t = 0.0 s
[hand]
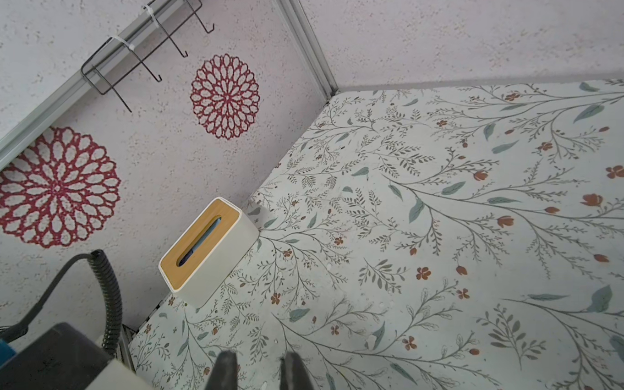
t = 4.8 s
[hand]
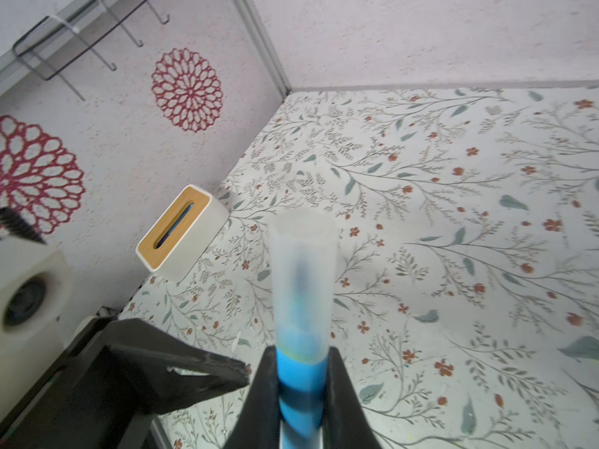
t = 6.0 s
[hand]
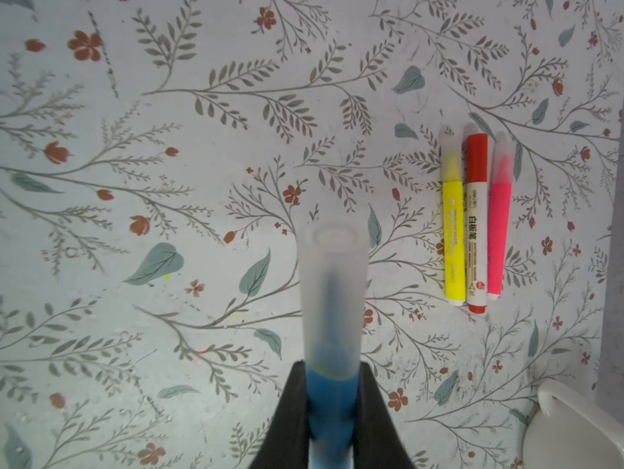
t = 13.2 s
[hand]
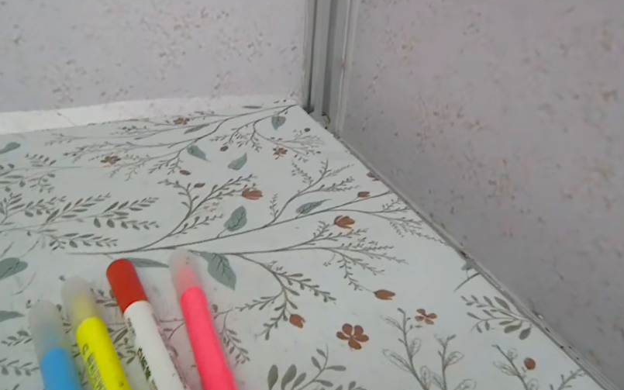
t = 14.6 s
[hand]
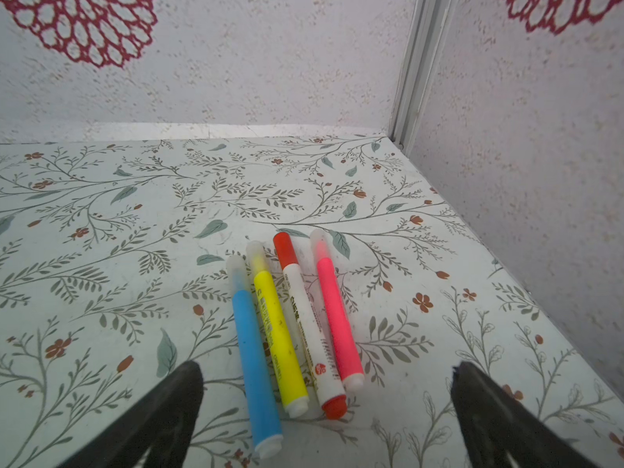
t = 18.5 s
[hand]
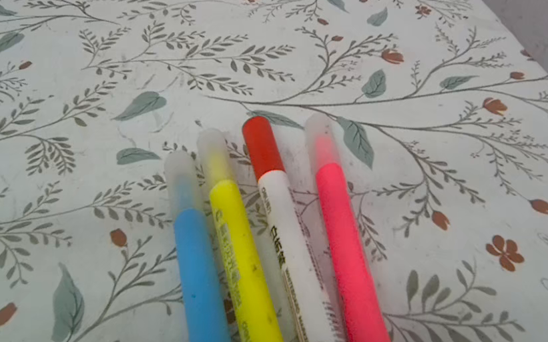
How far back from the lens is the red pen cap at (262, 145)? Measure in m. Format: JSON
{"answer_m": 0.231}
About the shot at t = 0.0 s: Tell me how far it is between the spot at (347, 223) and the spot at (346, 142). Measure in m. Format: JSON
{"answer_m": 0.194}
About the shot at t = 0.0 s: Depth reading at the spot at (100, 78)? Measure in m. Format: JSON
{"answer_m": 0.469}
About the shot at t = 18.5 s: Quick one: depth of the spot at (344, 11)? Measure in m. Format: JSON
{"answer_m": 0.348}
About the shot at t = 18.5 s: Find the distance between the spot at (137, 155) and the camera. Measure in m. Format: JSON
{"answer_m": 0.243}
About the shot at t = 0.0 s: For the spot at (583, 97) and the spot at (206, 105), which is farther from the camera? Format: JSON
{"answer": "spot at (206, 105)"}
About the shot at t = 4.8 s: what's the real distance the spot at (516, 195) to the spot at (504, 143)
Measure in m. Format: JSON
{"answer_m": 0.090}
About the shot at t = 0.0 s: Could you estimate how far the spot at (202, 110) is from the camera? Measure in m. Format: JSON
{"answer_m": 0.633}
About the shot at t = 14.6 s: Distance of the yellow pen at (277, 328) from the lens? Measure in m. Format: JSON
{"answer_m": 0.183}
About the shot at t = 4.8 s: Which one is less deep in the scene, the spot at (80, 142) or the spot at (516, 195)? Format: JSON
{"answer": "spot at (516, 195)"}
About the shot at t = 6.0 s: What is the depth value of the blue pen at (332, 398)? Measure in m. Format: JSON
{"answer_m": 0.068}
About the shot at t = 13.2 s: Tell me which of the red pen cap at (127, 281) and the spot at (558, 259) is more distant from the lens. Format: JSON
{"answer": "spot at (558, 259)"}
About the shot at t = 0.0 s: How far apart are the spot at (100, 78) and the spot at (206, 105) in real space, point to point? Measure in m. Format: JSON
{"answer_m": 0.212}
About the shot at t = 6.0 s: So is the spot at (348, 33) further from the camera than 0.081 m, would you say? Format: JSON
{"answer": true}
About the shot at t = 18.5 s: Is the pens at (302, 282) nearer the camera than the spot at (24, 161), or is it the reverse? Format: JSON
{"answer": "pens at (302, 282)"}
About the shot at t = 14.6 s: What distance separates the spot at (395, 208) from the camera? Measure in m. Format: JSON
{"answer_m": 0.305}
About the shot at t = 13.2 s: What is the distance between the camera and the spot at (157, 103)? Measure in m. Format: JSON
{"answer_m": 0.541}
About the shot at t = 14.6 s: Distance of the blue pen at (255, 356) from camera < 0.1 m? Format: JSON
{"answer": false}
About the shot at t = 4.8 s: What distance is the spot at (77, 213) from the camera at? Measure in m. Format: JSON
{"answer_m": 0.515}
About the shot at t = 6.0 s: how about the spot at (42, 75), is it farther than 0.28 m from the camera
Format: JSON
{"answer": false}
